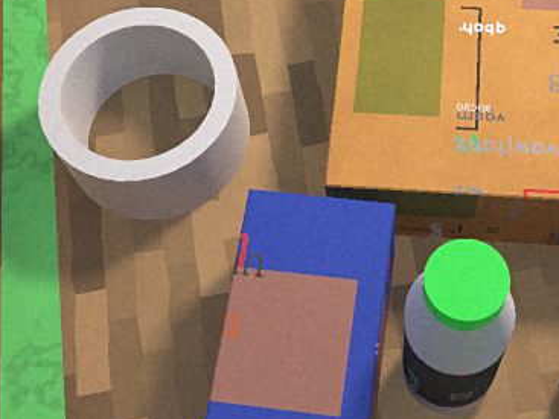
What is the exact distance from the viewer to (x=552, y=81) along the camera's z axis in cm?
44.6

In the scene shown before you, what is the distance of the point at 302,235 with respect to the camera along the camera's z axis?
1.391 feet

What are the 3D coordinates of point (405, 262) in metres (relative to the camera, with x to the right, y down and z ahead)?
(0.062, 0.026, 0.479)

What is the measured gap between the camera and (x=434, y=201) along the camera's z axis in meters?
0.441

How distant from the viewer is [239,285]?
41.8 cm

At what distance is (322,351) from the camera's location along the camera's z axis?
403mm

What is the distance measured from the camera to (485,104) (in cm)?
44.5

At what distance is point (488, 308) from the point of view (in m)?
0.332

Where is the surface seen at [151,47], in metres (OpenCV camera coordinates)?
(-0.067, -0.085, 0.512)

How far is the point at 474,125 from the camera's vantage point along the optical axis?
441 mm

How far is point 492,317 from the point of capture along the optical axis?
1.108 ft

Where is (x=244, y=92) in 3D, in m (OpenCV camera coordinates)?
(-0.019, -0.064, 0.527)
